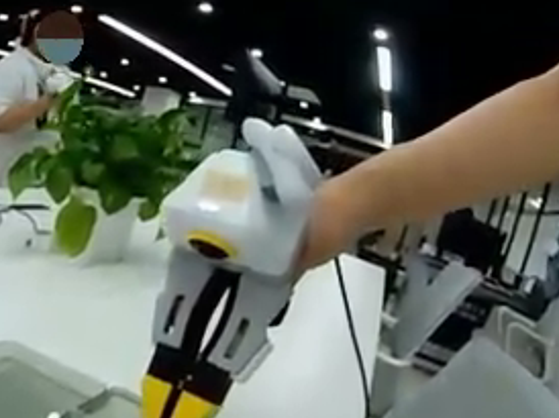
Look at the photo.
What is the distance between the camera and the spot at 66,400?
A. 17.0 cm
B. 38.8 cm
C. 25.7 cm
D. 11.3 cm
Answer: C. 25.7 cm
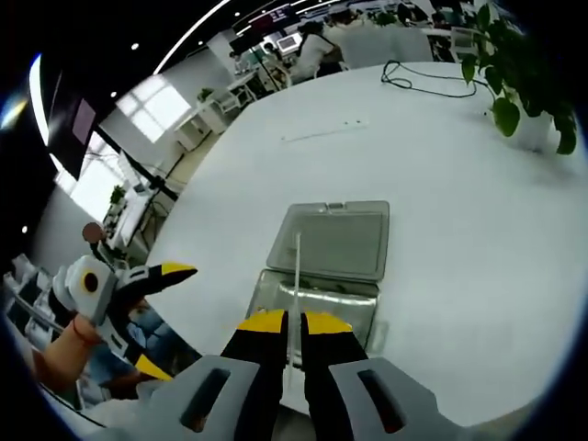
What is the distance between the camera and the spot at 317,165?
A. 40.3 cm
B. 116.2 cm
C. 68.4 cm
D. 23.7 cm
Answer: A. 40.3 cm
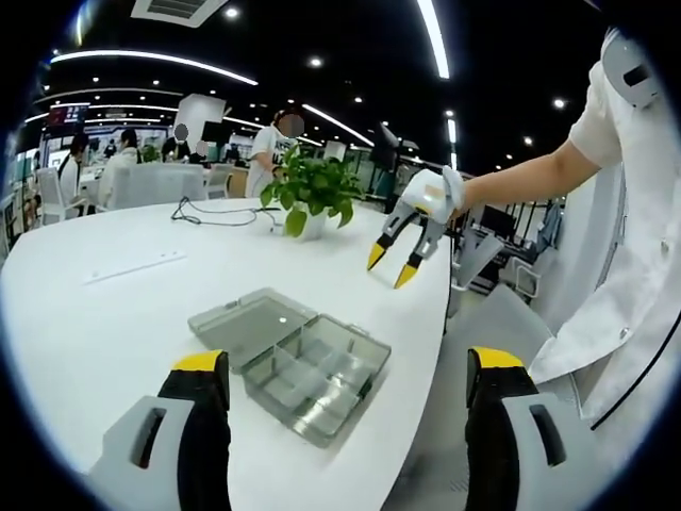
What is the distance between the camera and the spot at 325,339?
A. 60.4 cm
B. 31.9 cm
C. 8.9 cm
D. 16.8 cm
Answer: B. 31.9 cm
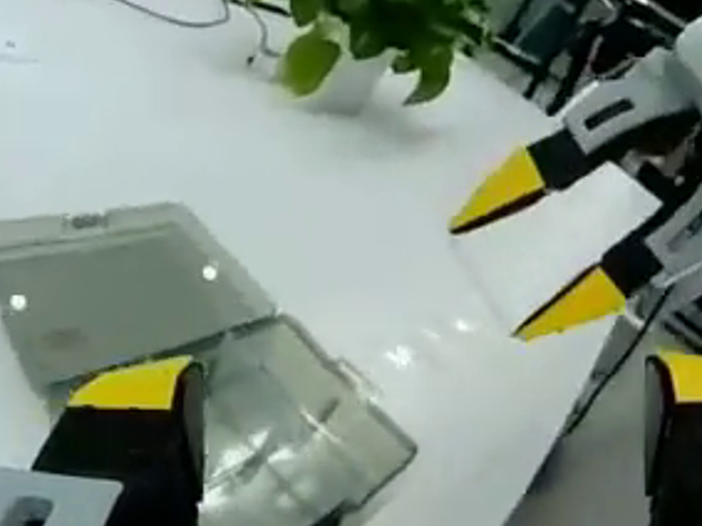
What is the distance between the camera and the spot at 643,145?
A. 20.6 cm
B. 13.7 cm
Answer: A. 20.6 cm
